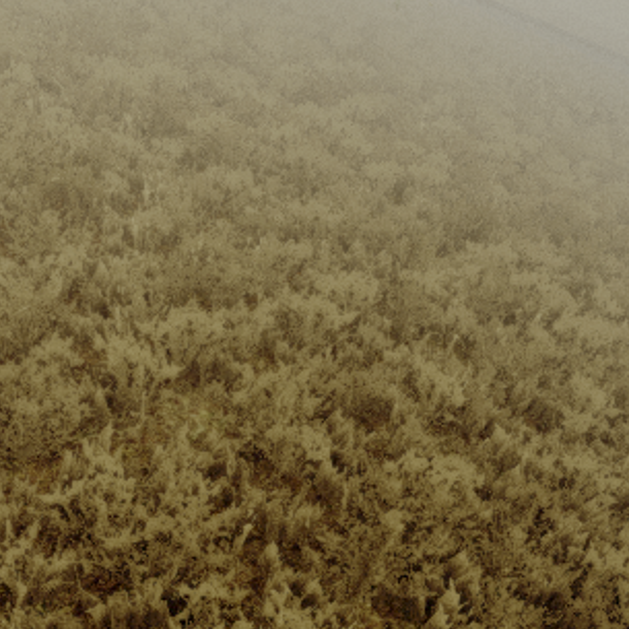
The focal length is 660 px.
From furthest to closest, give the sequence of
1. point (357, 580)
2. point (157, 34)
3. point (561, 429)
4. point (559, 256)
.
point (157, 34) > point (559, 256) > point (561, 429) > point (357, 580)

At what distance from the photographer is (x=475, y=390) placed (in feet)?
21.1

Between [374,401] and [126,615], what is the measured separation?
2947 mm

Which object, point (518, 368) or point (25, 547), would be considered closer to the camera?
point (25, 547)

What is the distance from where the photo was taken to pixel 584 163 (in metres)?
14.6

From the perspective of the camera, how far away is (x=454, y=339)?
6.91 m

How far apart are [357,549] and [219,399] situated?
1.92 meters

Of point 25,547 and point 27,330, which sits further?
point 27,330

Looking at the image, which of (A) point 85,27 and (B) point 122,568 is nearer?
(B) point 122,568

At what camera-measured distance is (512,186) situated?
11.9m

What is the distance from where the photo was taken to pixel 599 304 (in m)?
8.39

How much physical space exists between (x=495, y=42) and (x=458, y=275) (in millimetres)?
20788

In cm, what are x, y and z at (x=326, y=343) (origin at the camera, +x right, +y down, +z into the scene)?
(17, 31, 670)

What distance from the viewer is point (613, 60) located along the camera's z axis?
34.1 metres

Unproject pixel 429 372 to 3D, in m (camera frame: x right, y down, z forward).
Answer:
(1.06, 0.53, 5.78)

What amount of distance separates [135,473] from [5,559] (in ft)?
2.97

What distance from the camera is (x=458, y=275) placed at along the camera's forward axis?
8134mm

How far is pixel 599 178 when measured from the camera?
48.8 feet

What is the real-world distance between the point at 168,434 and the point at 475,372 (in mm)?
3012

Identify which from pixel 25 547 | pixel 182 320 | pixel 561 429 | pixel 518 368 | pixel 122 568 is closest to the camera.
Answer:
pixel 25 547

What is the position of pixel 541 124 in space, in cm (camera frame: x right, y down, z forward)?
(590, -482, 1665)

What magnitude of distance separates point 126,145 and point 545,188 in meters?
7.95

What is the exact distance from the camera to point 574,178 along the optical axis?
13712 mm
